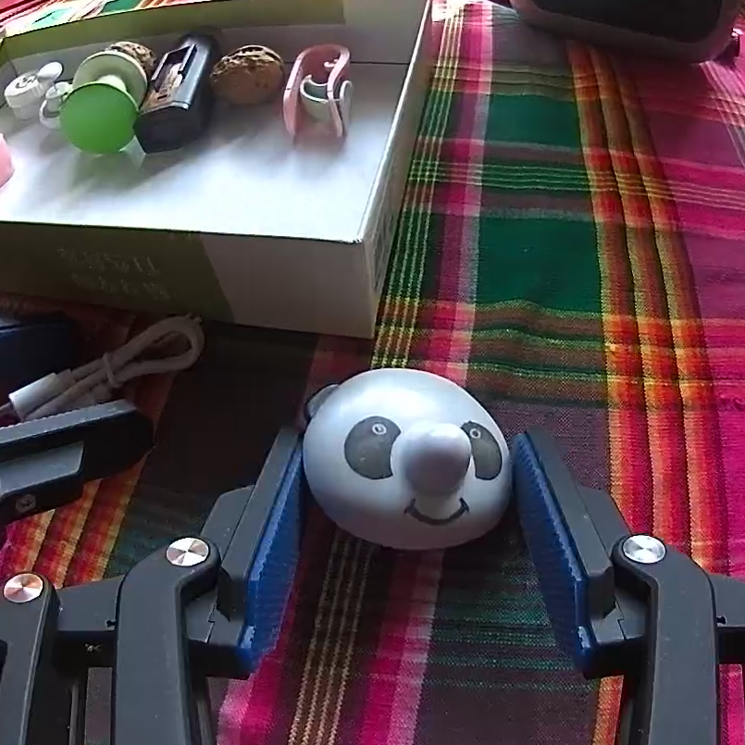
To get the grey panda-faced ball onto the box located at 127,243, is the required image direction down or up? Return JSON.
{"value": "up"}
Estimate the width of the grey panda-faced ball: is it below 2.2 cm? Return JSON.
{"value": false}
In the picture, would the grey panda-faced ball be moved right or left to get to the box located at 127,243? Return JSON.
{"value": "left"}
